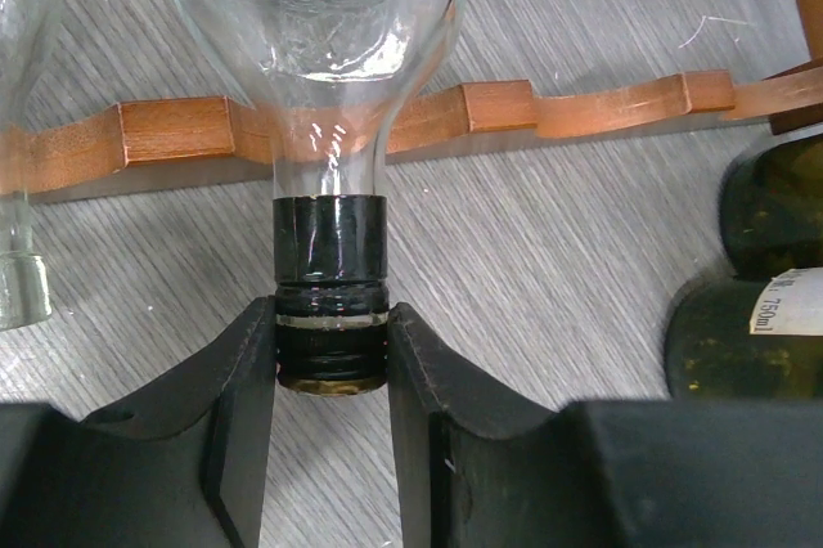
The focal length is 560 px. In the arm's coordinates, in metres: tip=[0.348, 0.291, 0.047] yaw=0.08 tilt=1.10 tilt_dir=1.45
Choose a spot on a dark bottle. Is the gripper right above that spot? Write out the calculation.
Dark bottle: pixel (806, 194)
Spot straight below the gripper: (329, 313)
Offset right in the picture ≈ 0.201 m
Offset up in the picture ≈ 0.051 m
Picture right, in the arm's axes = (cos(yaw), sin(yaw)) = (cos(0.08), sin(0.08)) = (0.997, 0.080)
Picture up, in the arm's axes = (-sin(yaw), cos(yaw)) = (-0.080, 0.997)
Move = offset right · picture right + offset up · picture up = 0.201 · (0.997, 0.080) + 0.051 · (-0.080, 0.997) = (0.196, 0.067) m
Target = tip + move = (0.348, 0.291) + (0.196, 0.067) = (0.544, 0.358) m
Length of the move = √(0.196² + 0.067²) = 0.207 m
Lined up (within 0.02 m)? 0.207 ≥ 0.02, so no
